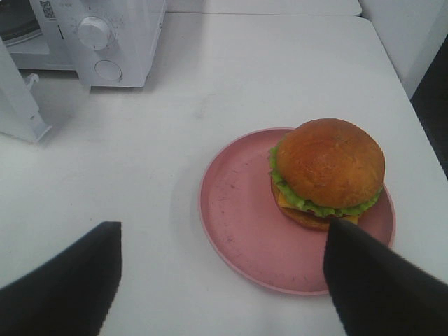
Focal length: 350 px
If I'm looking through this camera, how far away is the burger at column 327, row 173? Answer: 32.3cm.
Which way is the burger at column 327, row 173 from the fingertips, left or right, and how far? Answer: Right: 10.0cm.
